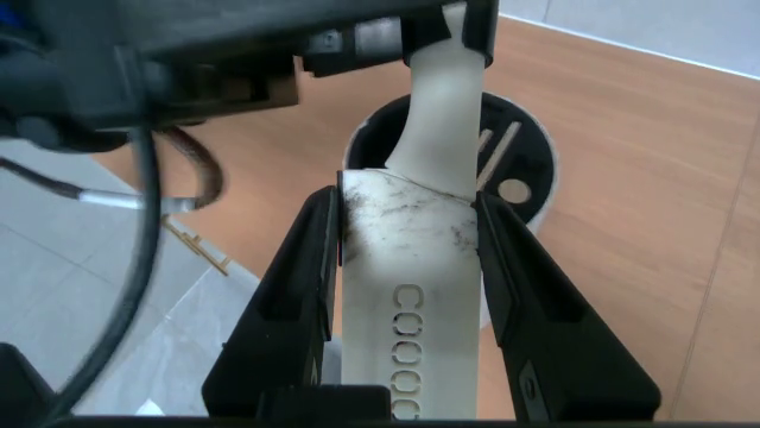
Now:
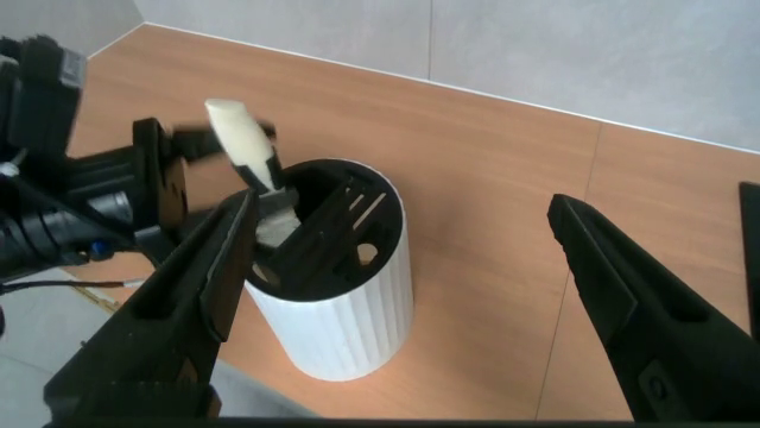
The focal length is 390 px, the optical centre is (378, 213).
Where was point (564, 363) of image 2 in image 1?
[707, 370]
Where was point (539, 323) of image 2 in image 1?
[675, 319]
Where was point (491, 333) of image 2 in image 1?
[613, 322]
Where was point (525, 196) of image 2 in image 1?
[661, 168]
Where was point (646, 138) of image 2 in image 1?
out of view
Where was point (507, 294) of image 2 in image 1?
[635, 279]
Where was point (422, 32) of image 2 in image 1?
out of view
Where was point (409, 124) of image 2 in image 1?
[518, 73]
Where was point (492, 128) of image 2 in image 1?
[620, 85]
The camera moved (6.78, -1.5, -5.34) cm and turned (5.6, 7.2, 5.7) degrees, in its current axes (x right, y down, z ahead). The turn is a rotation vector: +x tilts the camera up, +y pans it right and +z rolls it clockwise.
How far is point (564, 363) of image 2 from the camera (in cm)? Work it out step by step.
Same point in image 1: (707, 370)
Lens distortion: small
Corrected for the turn = (707, 370) rotated by (-5.6, -7.2, -5.7) degrees = (656, 369)
Disparity in x = 656 - 564 = 92 px
Pixels from centre = 656 - 378 = 278 px
Depth = (focal length · move right - pixels from centre · move ahead) / disparity = (390 · 6.78 - 278 · (-5.34)) / 92 = (2644.2 - (-1484.52)) / 92 = 4128.72 / 92 = 44.9 cm
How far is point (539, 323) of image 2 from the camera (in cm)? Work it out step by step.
Same point in image 1: (675, 319)
Lens distortion: small
Corrected for the turn = (675, 319) rotated by (-5.6, -7.2, -5.7) degrees = (621, 324)
Disparity in x = 621 - 539 = 82 px
Pixels from centre = 621 - 378 = 243 px
Depth = (focal length · move right - pixels from centre · move ahead) / disparity = (390 · 6.78 - 243 · (-5.34)) / 82 = (2644.2 - (-1297.62)) / 82 = 3941.82 / 82 = 48.1 cm
